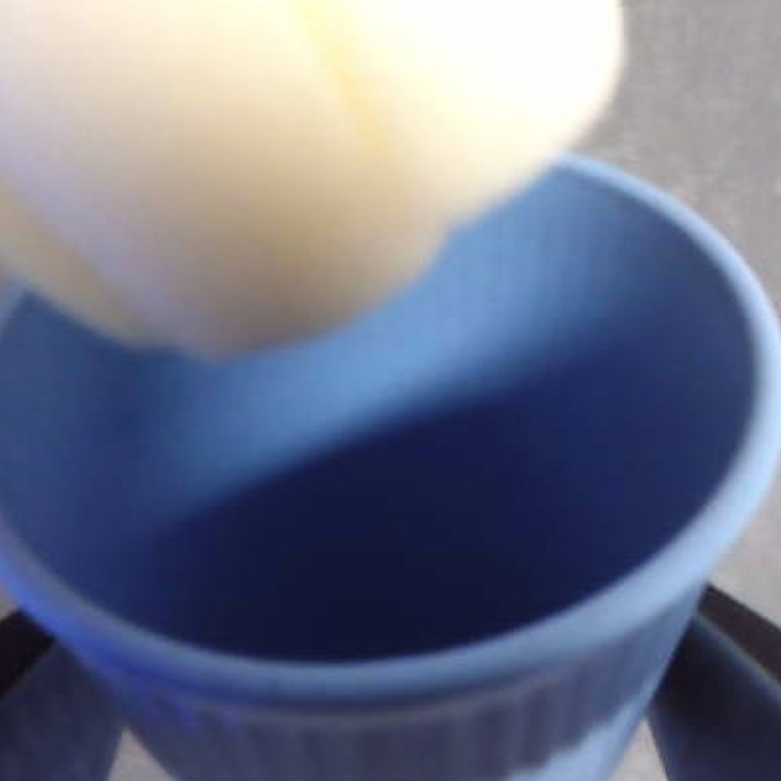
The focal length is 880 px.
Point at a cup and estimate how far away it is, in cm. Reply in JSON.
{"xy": [375, 568], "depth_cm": 14.9}
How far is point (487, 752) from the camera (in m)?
0.070
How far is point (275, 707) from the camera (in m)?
0.063
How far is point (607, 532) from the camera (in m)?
0.121
